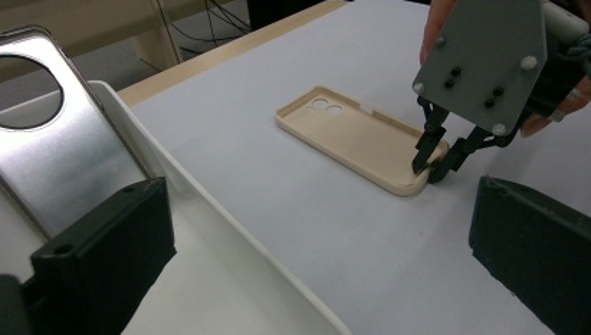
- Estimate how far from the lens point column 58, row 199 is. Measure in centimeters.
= 22.5
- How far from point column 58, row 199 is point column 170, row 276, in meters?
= 0.100
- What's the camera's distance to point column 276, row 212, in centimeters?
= 25.8
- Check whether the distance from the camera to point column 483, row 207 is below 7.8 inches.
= Yes
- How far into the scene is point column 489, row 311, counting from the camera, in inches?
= 7.6
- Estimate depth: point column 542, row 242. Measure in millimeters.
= 68
